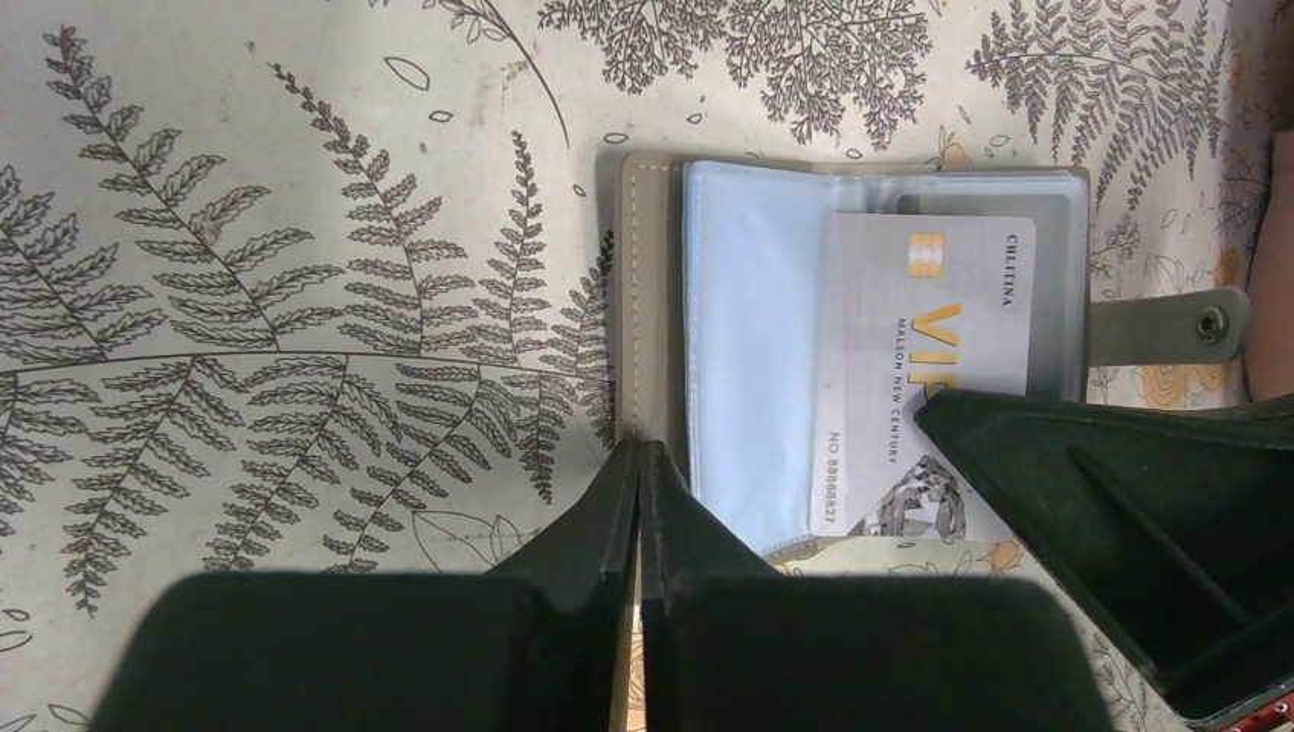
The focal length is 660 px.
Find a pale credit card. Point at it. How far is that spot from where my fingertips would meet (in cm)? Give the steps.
Where the fingertips would meet: at (640, 455), depth ~ 14.9 cm
Pale credit card: at (928, 293), depth ~ 16.8 cm
Forward = object depth - fingertip depth = 16.8 - 14.9 = 1.9 cm
Right of the fingertips ~ 7.4 cm
Down from the fingertips ~ -3.9 cm
Distance = sqrt(forward**2 + right**2 + down**2) = sqrt(1.9**2 + 7.4**2 + (-3.9)**2) = 8.6 cm
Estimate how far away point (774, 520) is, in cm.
16.8
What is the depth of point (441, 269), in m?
0.129
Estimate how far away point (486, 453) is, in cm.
13.7
